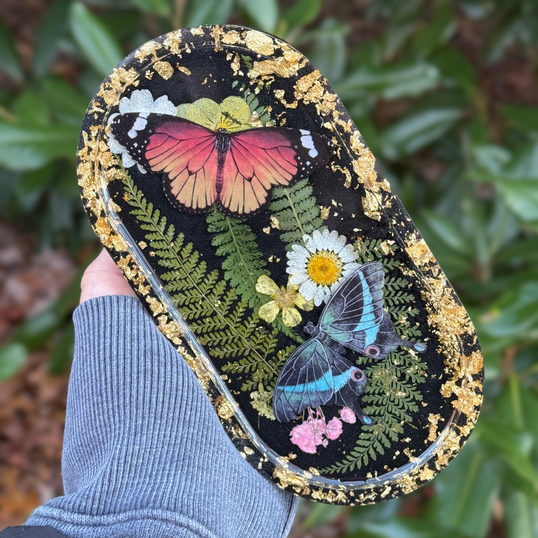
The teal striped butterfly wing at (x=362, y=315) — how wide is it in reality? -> Something like 39 millimetres.
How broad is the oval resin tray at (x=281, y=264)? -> 121 millimetres
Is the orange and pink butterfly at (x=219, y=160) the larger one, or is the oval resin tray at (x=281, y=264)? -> Looks like the oval resin tray.
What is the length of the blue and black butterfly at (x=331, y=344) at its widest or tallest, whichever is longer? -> Around 82 millimetres long.
